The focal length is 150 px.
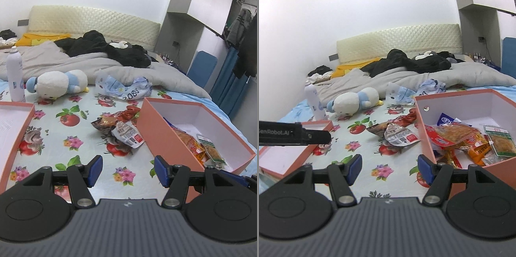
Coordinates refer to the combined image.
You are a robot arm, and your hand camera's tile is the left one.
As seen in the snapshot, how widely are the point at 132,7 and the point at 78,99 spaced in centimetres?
181.9

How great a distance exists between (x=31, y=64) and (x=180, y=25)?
211.8 centimetres

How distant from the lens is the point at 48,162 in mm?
323

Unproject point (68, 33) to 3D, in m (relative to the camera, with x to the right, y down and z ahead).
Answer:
(-0.761, -1.193, 1.463)

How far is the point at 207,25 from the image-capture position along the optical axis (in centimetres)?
142.0

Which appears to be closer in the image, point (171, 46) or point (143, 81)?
point (143, 81)

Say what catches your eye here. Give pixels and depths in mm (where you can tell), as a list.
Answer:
- plush toy [60, 84]: 485 mm
- spray can [15, 75]: 354 mm
- flowered sheet [81, 146]: 400 mm
- crumpled plastic bag [127, 87]
- pink box [160, 134]: 399 mm
- loose snack packets [118, 128]: 433 mm

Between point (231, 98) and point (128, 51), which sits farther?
point (231, 98)

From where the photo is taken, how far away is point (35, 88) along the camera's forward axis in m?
0.457

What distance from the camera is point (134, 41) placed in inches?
70.42

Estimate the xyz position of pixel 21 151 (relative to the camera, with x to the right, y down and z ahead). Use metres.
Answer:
(-0.285, 0.063, 0.315)

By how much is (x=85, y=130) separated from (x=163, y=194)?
0.297 m

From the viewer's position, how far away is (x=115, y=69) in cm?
75.4

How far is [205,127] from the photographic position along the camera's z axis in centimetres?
58.3

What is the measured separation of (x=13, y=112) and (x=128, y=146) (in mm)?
426

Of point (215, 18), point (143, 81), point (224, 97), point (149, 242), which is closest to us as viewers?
point (149, 242)

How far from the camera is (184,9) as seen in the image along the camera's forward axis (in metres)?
1.298

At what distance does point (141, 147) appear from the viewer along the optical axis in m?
0.457
